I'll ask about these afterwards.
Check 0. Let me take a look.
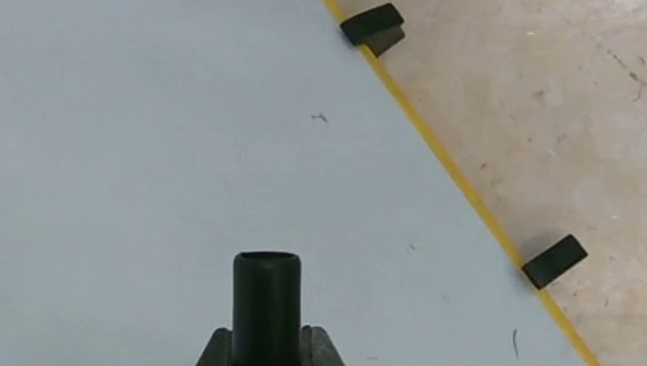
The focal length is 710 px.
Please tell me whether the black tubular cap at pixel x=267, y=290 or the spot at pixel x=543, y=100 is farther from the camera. the spot at pixel x=543, y=100
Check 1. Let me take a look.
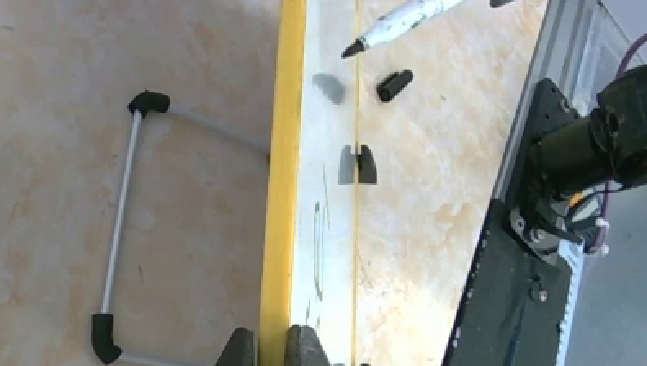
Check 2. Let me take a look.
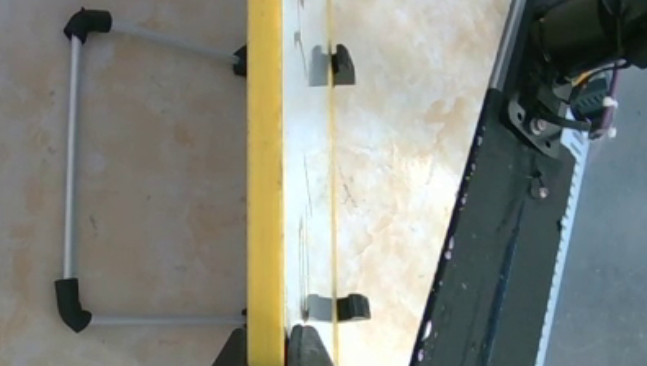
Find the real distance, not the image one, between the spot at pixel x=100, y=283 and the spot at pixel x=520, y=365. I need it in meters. 0.335 m
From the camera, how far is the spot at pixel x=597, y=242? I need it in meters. 0.631 m
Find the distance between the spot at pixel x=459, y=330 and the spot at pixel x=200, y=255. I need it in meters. 0.215 m
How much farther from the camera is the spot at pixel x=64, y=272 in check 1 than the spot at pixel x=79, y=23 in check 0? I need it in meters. 0.050 m
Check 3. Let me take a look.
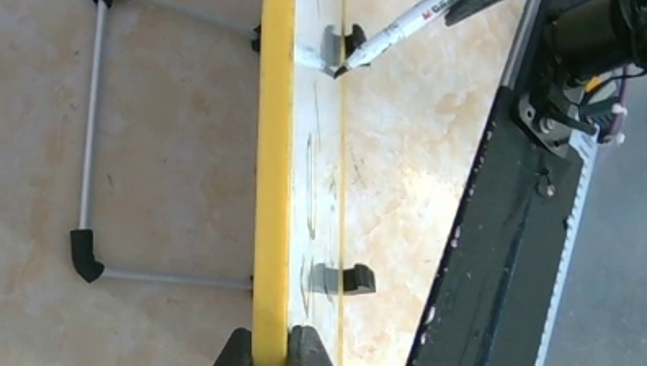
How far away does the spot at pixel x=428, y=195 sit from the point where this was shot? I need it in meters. 0.507 m
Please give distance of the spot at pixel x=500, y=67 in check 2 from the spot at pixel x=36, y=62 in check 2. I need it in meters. 0.376 m
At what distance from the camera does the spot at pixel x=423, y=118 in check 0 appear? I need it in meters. 0.378 m
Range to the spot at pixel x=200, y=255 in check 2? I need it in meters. 0.371 m
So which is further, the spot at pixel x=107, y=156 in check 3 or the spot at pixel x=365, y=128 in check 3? the spot at pixel x=365, y=128 in check 3
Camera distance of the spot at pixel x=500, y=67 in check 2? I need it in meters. 0.586 m
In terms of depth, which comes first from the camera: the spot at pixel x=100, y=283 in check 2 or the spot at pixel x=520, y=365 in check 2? the spot at pixel x=100, y=283 in check 2
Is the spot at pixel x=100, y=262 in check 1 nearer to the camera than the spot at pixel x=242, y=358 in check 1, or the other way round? the spot at pixel x=242, y=358 in check 1
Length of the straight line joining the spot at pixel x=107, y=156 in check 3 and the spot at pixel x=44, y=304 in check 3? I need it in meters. 0.081 m
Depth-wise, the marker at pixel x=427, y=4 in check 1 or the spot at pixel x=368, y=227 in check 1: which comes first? the marker at pixel x=427, y=4 in check 1
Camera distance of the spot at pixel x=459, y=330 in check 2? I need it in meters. 0.497 m
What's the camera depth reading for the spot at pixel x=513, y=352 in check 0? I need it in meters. 0.309 m
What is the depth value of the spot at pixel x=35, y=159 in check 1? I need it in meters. 0.352 m
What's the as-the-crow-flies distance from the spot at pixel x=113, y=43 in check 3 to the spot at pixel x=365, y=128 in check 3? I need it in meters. 0.179 m
